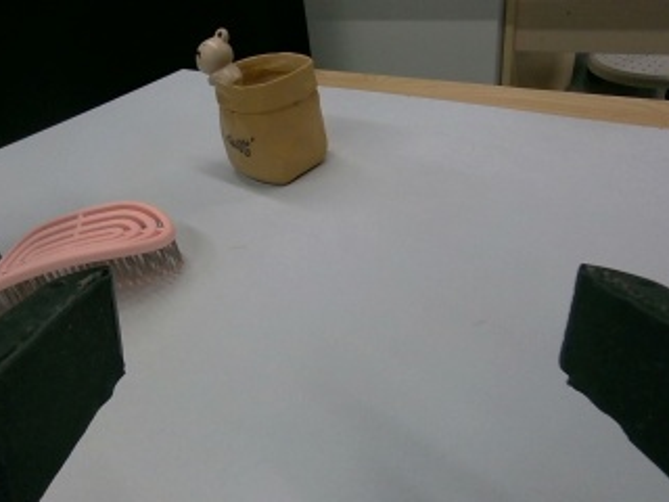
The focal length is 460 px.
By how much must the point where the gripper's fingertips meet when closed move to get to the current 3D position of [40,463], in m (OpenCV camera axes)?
(-0.042, 0.025, -0.050)

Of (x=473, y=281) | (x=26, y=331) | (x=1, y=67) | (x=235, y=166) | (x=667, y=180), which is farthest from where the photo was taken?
(x=1, y=67)

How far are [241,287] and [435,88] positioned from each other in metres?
0.330

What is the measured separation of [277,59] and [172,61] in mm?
1176

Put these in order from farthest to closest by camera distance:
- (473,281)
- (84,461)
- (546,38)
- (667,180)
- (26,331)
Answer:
(546,38) > (667,180) > (473,281) > (84,461) > (26,331)

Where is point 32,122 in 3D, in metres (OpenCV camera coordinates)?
(-0.775, -0.331, 1.100)

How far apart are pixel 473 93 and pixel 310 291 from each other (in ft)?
1.052

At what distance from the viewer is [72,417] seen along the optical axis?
2.76 inches

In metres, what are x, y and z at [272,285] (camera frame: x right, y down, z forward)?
(-0.035, 0.019, 0.253)

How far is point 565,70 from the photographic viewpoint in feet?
5.798

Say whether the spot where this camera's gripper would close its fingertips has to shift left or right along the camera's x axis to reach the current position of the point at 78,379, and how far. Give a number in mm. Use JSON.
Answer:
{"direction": "left", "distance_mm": 42}

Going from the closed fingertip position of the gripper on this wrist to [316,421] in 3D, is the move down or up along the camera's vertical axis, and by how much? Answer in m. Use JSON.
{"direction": "down", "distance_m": 0.062}

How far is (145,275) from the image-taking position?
0.905 feet

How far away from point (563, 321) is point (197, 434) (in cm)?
16.4

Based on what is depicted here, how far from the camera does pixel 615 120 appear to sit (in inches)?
15.11

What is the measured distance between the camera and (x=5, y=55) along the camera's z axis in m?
1.010

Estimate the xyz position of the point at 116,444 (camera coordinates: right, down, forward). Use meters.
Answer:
(-0.093, 0.082, 0.186)

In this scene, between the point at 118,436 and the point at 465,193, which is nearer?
the point at 118,436

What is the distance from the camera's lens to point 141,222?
27.3 cm

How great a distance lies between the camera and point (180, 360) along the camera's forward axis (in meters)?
0.218

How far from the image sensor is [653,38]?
3.839 feet

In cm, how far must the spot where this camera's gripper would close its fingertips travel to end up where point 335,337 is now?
11.0

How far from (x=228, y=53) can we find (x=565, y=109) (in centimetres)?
29.5

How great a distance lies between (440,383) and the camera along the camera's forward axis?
0.620 ft

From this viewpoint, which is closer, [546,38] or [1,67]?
[1,67]

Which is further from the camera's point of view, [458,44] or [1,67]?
[458,44]

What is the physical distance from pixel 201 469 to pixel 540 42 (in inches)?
57.28
